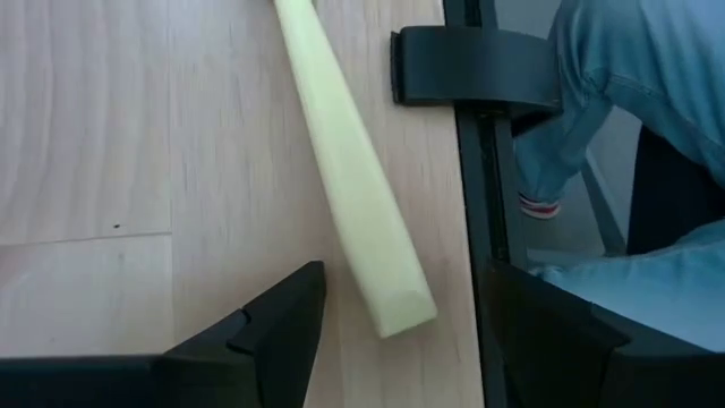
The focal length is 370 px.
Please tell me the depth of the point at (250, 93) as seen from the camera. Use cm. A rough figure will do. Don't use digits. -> eleven centimetres
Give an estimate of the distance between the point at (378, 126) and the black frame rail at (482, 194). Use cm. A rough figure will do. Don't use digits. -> four centimetres
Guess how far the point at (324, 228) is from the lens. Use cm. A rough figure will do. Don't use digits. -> eleven centimetres
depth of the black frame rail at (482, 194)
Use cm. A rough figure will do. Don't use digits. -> twelve centimetres
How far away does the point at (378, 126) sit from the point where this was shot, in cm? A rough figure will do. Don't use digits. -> twelve centimetres
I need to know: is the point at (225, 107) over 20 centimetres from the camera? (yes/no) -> no
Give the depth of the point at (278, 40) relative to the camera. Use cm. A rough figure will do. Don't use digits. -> twelve centimetres
